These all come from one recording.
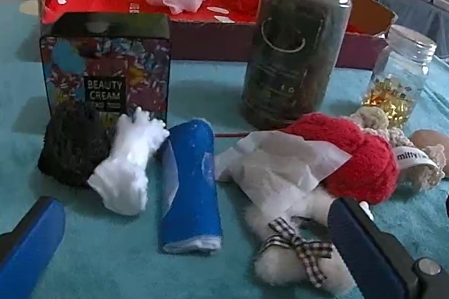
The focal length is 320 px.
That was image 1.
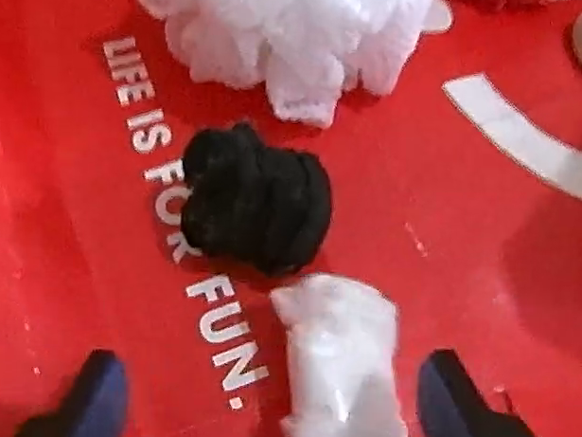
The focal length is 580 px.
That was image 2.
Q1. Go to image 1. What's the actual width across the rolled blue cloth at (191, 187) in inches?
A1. 1.0 inches

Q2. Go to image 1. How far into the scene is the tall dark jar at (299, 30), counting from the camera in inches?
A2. 6.7 inches

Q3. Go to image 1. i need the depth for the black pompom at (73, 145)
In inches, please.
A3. 5.1 inches

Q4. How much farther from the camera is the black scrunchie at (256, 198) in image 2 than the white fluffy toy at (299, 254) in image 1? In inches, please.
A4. 1.3 inches

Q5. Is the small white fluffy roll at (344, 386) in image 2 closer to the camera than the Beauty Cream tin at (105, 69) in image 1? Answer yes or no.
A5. yes

